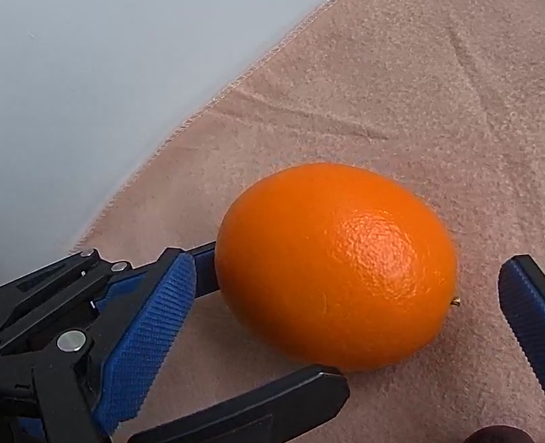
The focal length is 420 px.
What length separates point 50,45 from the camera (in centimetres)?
15.7

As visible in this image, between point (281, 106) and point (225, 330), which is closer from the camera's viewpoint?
point (225, 330)

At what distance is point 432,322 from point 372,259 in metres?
0.028

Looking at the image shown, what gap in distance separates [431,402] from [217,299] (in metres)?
0.097

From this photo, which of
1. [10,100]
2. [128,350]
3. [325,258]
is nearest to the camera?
[128,350]

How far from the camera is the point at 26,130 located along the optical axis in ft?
0.584

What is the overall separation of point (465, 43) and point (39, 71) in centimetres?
20.1

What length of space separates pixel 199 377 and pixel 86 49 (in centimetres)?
15.2

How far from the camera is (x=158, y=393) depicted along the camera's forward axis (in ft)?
0.574

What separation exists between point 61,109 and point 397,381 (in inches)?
7.36

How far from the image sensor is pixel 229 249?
0.122 m

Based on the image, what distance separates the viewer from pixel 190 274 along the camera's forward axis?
0.122 metres

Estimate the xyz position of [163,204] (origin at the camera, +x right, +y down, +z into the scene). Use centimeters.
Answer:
(-5.8, -0.7, 21.5)

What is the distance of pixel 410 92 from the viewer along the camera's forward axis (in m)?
0.170

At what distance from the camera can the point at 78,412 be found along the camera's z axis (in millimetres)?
62

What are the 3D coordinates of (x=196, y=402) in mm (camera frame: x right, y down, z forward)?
(-34, 78, 164)

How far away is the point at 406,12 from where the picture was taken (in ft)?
0.612

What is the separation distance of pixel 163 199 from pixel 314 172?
4.74 inches

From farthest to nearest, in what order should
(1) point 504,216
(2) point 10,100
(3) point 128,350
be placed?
(2) point 10,100 → (1) point 504,216 → (3) point 128,350

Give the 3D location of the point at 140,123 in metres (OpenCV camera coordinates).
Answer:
(-0.072, -0.049, 0.210)

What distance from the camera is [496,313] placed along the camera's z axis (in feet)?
0.404

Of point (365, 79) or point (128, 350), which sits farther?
point (365, 79)

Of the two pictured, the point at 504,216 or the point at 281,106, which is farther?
the point at 281,106
